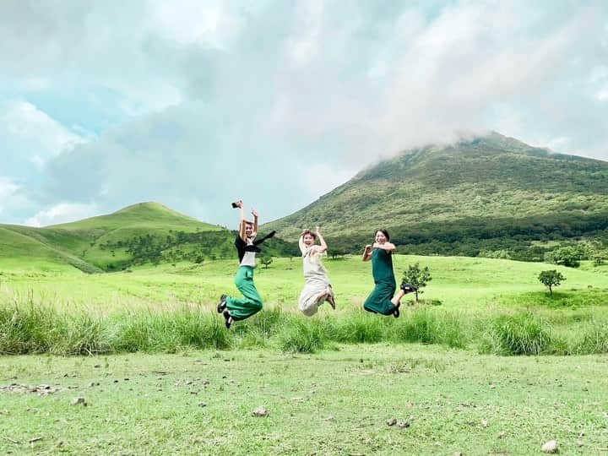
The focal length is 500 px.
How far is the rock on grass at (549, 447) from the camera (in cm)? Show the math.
Edge pixels: (541, 446), (559, 446)
Actual size ≈ 18.8 cm
Size in the image = 559 − 541 = 18 px
Distance from the camera = focal length × actual size ÷ size in the image = 500 × 18.8 ÷ 18 = 522.2 cm
